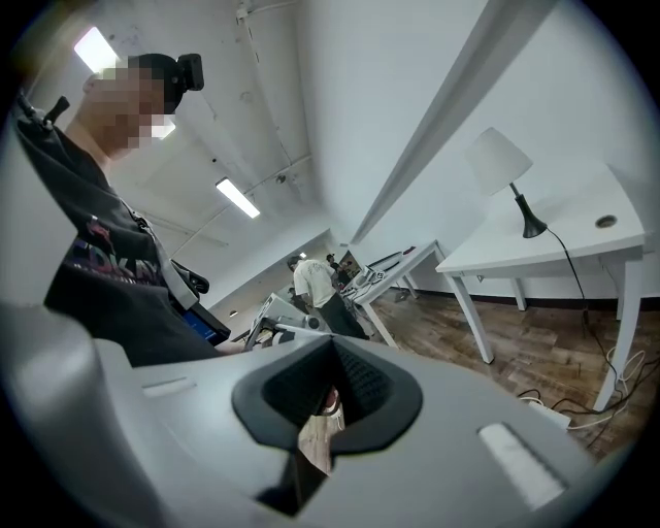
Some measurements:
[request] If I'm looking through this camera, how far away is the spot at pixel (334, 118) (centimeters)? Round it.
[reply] The spot at pixel (334, 118) sits about 128 centimeters away.
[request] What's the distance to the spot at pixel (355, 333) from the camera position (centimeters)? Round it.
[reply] That's 158 centimeters.
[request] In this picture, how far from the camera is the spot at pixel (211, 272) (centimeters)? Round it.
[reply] Close to 362 centimeters.
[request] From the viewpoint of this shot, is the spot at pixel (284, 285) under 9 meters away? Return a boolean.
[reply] true
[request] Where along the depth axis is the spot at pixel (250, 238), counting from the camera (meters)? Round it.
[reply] Roughly 3.73 meters.
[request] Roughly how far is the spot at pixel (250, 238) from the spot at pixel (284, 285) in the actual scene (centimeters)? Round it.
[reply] I'd say 164 centimeters.
